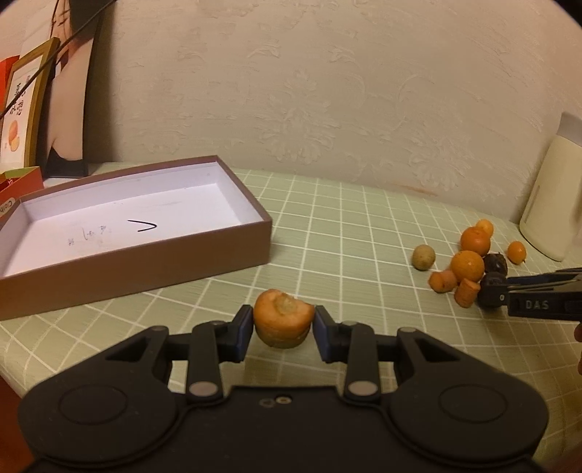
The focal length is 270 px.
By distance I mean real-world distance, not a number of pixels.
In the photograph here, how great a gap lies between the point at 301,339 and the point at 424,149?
416 mm

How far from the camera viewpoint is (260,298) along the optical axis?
0.151 meters

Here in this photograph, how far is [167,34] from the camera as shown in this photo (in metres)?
0.343

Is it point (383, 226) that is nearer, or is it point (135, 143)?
point (383, 226)

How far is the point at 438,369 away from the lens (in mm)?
62

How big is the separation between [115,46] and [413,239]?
646 mm

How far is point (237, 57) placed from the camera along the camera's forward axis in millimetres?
367

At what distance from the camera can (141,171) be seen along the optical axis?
336 mm

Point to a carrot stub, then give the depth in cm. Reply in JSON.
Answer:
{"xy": [283, 317], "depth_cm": 14.0}

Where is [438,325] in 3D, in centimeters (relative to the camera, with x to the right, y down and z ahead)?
(13.3, 6.8, 20.2)

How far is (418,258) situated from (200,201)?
0.277 metres

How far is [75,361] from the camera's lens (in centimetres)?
13.8

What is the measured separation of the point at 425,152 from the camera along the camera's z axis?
1.341 feet

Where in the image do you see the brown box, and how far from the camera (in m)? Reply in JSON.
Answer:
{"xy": [146, 262], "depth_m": 0.192}

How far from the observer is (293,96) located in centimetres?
39.8

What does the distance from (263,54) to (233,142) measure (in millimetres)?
168

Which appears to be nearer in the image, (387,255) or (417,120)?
(387,255)

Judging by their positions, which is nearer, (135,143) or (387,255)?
(387,255)

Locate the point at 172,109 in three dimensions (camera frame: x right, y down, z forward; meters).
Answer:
(-0.213, -0.259, 0.429)
